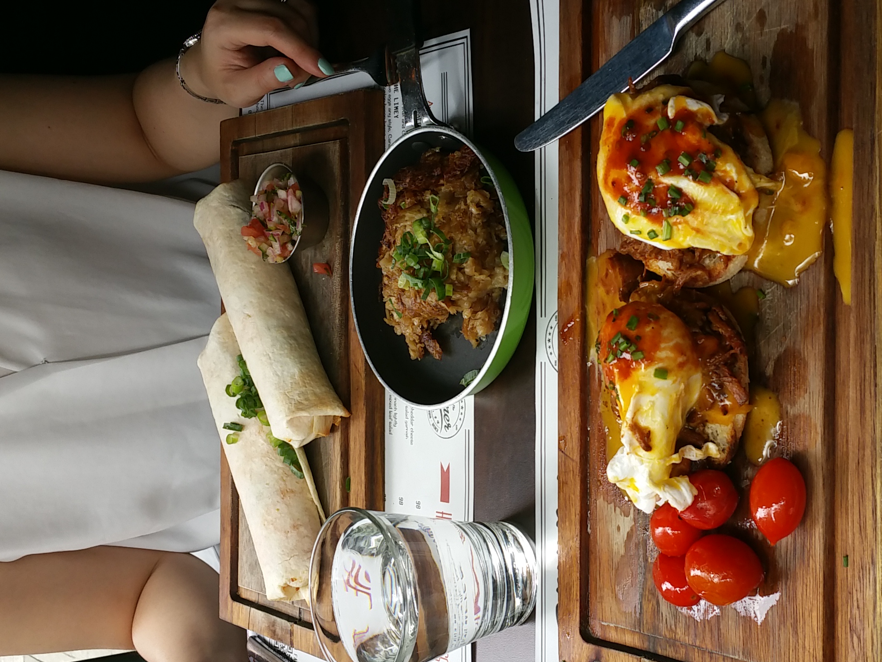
Question: how long is the thing, the cherry tomato at pixel (777, 498)
Answer: about 3.0cm

Question: how big is the clear water glass at pixel (412, 590) lengthwise
Answer: about 9.8cm

Question: Which is farther away in this picture, the clear water glass at pixel (412, 590) or the cherry tomato at pixel (777, 498)?
Answer: the clear water glass

Question: Estimate, in the real 3D scene, the distance from the cherry tomato at pixel (777, 498) to the clear water glass at pixel (412, 590).
Answer: about 15.7cm

